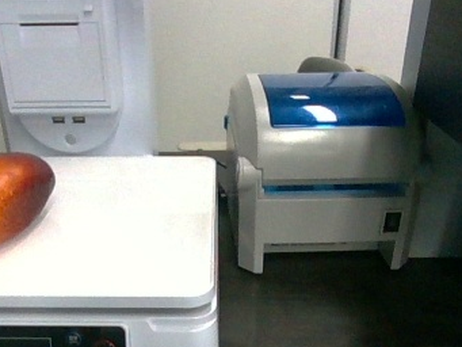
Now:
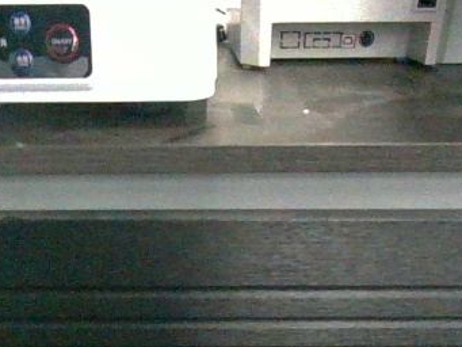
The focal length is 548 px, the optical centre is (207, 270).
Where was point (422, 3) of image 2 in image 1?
[386, 229]
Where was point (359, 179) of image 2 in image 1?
out of view
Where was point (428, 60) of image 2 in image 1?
[394, 266]
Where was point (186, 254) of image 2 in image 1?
out of view
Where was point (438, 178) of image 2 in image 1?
out of view
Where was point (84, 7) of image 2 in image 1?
[121, 328]
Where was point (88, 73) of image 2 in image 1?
out of view
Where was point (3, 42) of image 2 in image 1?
out of view
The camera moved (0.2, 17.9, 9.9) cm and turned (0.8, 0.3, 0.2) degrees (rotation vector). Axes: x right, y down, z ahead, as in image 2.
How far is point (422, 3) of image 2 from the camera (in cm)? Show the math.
Same point in image 1: (386, 229)
Lens distortion: small
Corrected for the turn = (386, 229) rotated by (-0.8, -0.3, -0.2) degrees = (383, 236)
Shift in y = 236 - 3 = 233 px
Pixels from centre = 236 - 270 = -34 px
Depth = (focal length * move down - pixels from centre * move ahead) / shift = (548 * 17.9 - (-34) * 9.9) / 233 = (9809.2 - (-336.6)) / 233 = 10145.8 / 233 = 43.5 cm
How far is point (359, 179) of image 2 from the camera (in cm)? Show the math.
Same point in image 1: out of view, so can't triangulate
Estimated depth ~ 30.0 cm
